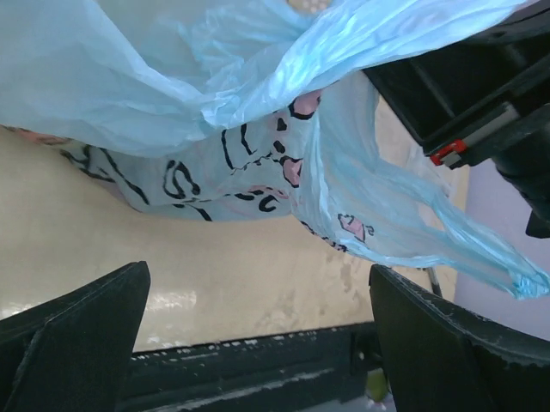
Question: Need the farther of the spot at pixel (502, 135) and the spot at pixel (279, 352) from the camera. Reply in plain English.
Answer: Between the spot at pixel (502, 135) and the spot at pixel (279, 352), the one lying at greater depth is the spot at pixel (279, 352).

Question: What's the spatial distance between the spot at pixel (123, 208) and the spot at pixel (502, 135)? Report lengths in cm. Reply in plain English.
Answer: Measured in 3D, the distance from the spot at pixel (123, 208) to the spot at pixel (502, 135) is 31.2cm.

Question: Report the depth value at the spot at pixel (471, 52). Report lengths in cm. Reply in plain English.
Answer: The camera is separated from the spot at pixel (471, 52) by 18.8cm.

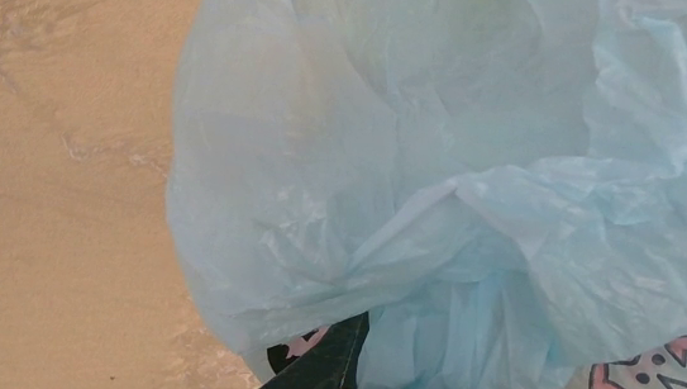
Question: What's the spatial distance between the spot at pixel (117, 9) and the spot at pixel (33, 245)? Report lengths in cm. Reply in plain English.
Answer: Measured in 3D, the distance from the spot at pixel (117, 9) to the spot at pixel (33, 245) is 13.5cm.

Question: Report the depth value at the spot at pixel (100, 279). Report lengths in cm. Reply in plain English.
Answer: The camera is separated from the spot at pixel (100, 279) by 31.0cm.

